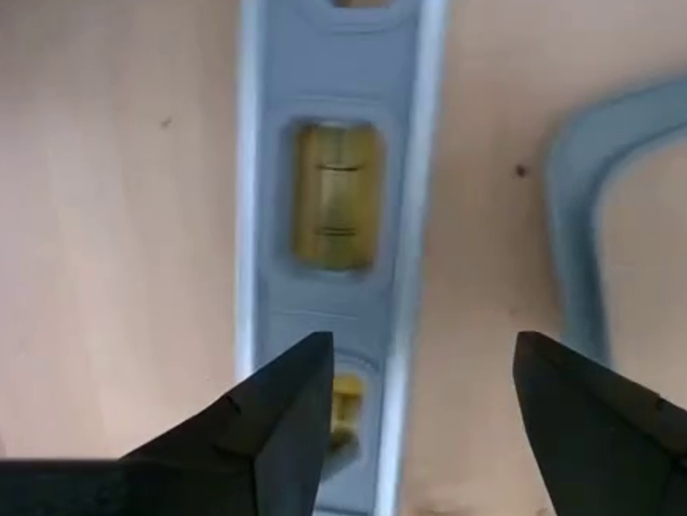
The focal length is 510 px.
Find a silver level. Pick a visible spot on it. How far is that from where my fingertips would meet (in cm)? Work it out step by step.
Where the fingertips would meet: pixel (435, 356), depth ≈ 11.0 cm
Silver level: pixel (329, 216), depth ≈ 11.2 cm
Forward = object depth - fingertip depth = 11.2 - 11.0 = 0.2 cm
Right of the fingertips ≈ -2.3 cm
Down from the fingertips ≈ -3.0 cm
Total distance = √(forward² + right² + down²) = √(0.2² + (-2.3)² + (-3.0)²) = 3.8 cm
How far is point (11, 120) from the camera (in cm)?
12.8
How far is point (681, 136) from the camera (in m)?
0.102
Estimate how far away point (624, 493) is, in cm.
6.9
